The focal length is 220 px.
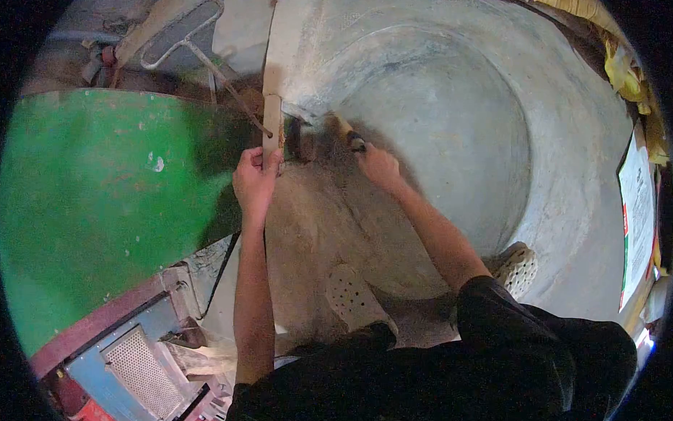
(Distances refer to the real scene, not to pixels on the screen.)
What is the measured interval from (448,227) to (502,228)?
0.222 m

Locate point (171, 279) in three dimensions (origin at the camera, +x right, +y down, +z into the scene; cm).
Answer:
(-69.9, 28.6, 71.1)

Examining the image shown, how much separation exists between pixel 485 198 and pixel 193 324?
127.8cm

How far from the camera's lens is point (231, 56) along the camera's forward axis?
20.79 inches

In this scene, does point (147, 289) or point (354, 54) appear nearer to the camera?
point (354, 54)

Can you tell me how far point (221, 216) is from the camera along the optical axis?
0.604 metres

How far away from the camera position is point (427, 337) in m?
0.525

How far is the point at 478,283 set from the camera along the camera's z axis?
0.316 metres

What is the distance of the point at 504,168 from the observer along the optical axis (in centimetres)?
44.2

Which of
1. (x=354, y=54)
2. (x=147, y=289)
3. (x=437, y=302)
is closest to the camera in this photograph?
(x=354, y=54)

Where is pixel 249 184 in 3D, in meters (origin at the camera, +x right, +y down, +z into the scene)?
(-0.155, -0.048, 0.371)

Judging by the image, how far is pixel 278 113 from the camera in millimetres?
419

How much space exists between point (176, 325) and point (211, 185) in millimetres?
722

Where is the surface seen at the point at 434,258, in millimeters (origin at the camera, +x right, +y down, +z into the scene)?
(189, 91, 389)

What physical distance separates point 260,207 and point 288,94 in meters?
0.293

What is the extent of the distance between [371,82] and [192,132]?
0.540 m

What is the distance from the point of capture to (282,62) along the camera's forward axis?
436mm

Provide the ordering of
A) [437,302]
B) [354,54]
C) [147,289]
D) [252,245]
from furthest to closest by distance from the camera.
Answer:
[147,289] > [437,302] > [354,54] > [252,245]

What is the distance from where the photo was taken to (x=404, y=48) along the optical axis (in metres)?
0.465

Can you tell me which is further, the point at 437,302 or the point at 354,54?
the point at 437,302

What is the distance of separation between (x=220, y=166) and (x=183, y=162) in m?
0.127

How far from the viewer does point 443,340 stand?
1.689 feet

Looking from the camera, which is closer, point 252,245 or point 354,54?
point 252,245
